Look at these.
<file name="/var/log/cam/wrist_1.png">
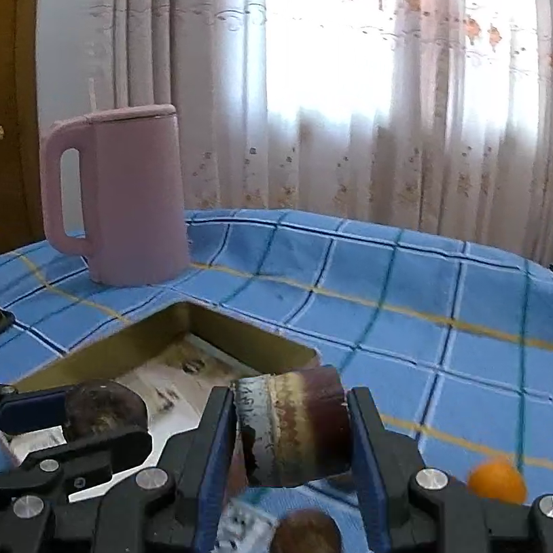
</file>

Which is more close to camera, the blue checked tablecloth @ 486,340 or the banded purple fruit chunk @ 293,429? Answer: The banded purple fruit chunk
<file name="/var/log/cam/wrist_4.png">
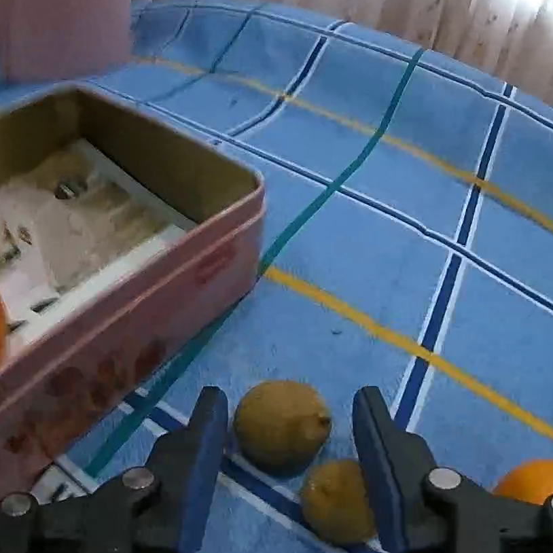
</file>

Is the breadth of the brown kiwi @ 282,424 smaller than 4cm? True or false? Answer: True
